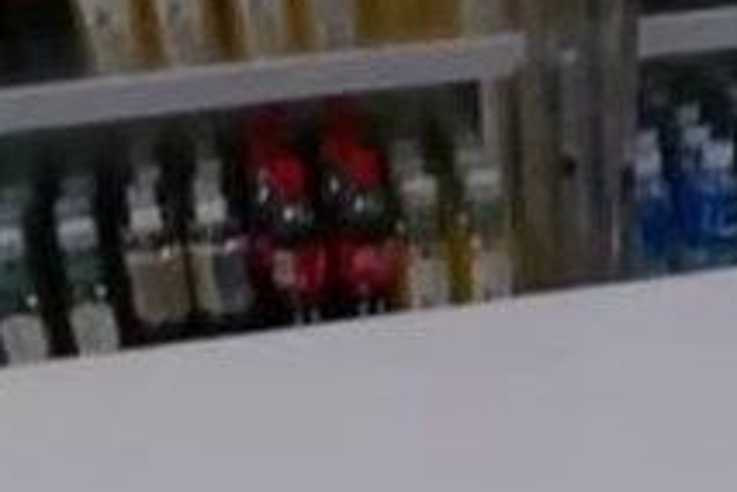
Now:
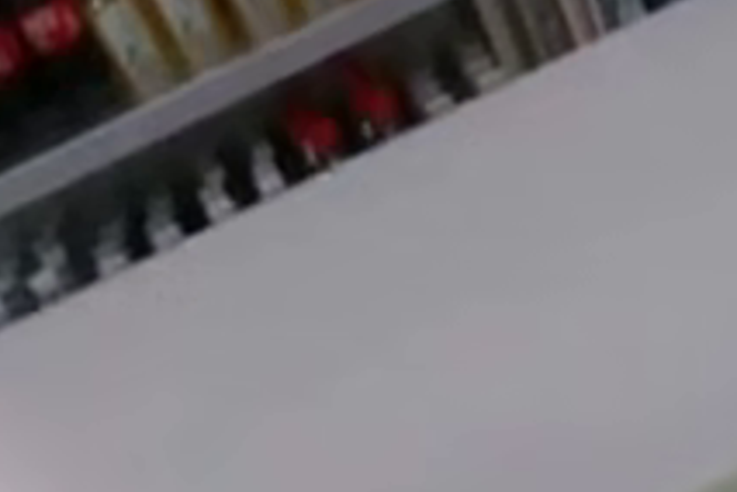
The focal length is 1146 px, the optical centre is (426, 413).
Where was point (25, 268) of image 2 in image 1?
out of view
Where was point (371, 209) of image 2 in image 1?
[397, 412]
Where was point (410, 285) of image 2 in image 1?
out of view
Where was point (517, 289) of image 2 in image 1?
out of view
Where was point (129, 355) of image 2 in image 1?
out of view
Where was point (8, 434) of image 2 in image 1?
out of view
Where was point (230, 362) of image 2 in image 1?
out of view
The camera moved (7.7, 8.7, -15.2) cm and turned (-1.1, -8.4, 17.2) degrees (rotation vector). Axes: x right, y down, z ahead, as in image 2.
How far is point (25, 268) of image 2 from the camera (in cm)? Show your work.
Match in image 1: out of view, so can't triangulate
Depth by eye: about 144.9 cm
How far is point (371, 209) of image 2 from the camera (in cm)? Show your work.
Match in image 1: (397, 412)
Lens distortion: small
With the camera's turn undone = (397, 412) rotated by (1.1, 8.4, -17.2) degrees = (561, 374)
Shift in x = 561 - 371 = 190 px
Pixels from centre = 561 - 426 = 135 px
Depth = (focal length * move right - pixels from centre * move ahead) / shift = (1146 * 7.7 - 135 * (-15.2)) / 190 = (8824.2 - (-2052)) / 190 = 10876.2 / 190 = 57.2 cm
